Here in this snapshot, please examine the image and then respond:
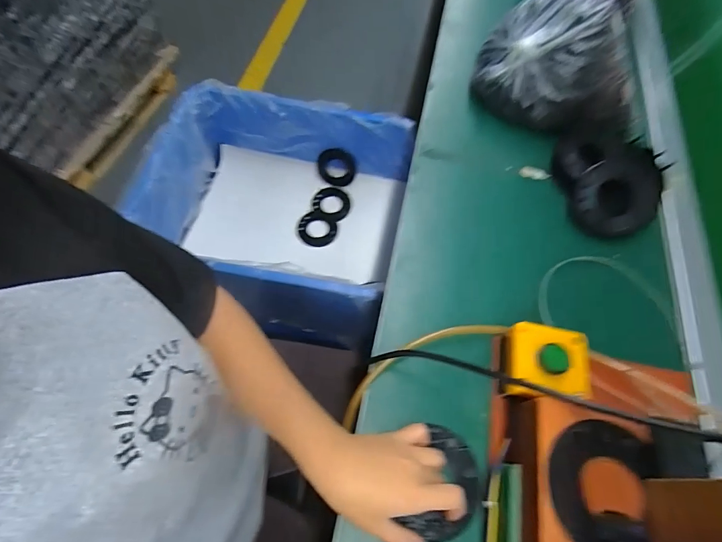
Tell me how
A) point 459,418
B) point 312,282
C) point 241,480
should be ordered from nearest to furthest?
point 241,480 → point 459,418 → point 312,282

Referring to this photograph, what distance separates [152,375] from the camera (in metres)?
0.257

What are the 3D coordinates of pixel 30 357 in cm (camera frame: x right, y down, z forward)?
(-17.3, 4.5, 20.2)

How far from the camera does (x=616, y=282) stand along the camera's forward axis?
1.532 feet

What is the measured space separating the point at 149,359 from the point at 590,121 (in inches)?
23.95

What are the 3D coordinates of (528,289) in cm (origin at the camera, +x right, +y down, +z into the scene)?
(22.1, 2.4, 50.9)

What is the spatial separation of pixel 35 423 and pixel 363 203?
78.8 cm

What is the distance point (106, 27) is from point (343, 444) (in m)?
1.461

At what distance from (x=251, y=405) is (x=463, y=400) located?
0.721 ft

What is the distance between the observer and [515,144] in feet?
1.840

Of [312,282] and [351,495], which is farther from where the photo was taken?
[312,282]

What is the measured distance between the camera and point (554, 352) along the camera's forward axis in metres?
0.356

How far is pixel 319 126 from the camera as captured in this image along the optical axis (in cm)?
82.2

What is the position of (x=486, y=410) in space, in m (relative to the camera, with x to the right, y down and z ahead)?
(0.131, 0.146, 0.404)

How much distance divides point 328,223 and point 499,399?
0.602 meters

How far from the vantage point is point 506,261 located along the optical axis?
1.684 feet

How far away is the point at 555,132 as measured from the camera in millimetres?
565

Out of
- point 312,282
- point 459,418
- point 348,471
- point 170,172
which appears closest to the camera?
point 348,471

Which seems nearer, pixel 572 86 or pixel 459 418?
pixel 459 418

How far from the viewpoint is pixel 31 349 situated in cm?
20.2

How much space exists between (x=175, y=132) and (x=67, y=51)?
0.673 m

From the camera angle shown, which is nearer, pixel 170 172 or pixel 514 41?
pixel 514 41

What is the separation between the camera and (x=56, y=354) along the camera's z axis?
21.2cm
